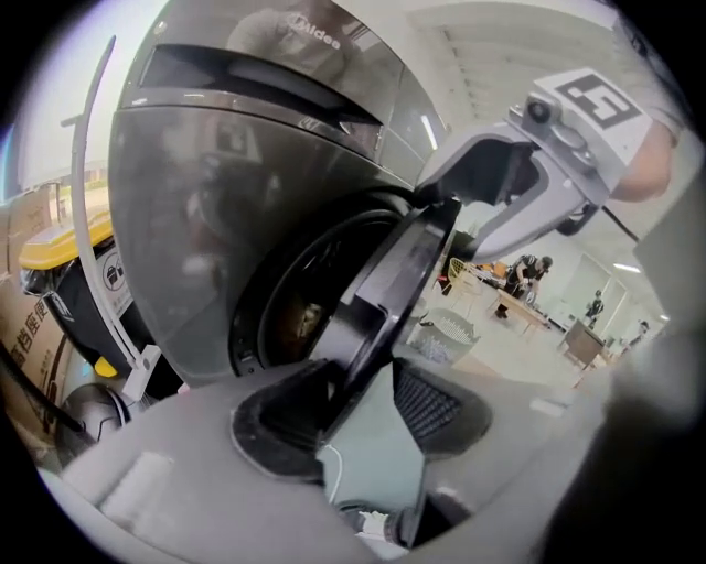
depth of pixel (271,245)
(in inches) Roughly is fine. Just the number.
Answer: 5
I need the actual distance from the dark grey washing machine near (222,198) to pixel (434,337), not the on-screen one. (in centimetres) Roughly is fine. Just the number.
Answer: 95
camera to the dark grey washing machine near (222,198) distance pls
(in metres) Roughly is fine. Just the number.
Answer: 0.08
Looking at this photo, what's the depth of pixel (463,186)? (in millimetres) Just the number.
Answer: 121
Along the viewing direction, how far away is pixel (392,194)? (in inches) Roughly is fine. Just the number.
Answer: 8
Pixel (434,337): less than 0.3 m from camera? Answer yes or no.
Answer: No
